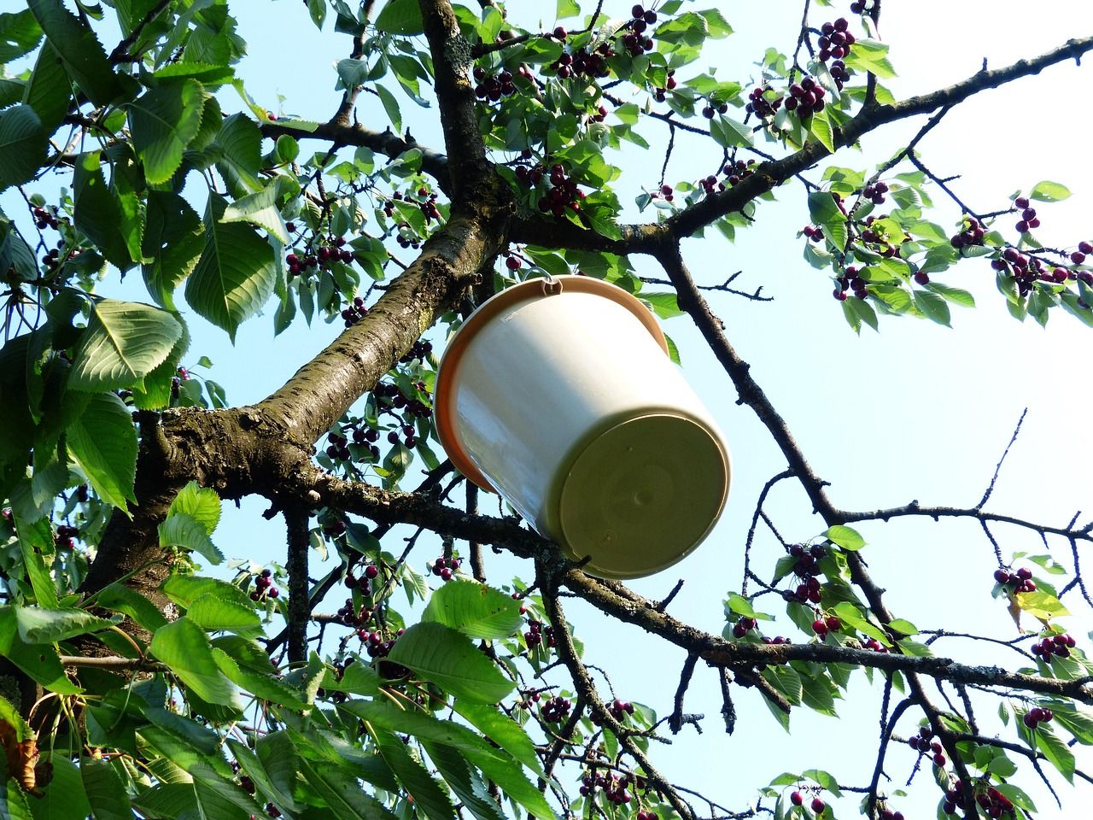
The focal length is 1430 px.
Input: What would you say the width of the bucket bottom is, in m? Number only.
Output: 0.17
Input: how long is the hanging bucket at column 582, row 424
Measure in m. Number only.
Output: 0.30
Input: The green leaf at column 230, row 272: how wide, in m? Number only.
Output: 0.06
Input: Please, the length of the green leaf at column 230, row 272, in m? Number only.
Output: 0.11
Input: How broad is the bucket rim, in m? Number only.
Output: 0.22
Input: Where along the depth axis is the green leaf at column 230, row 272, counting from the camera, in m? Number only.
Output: 1.08
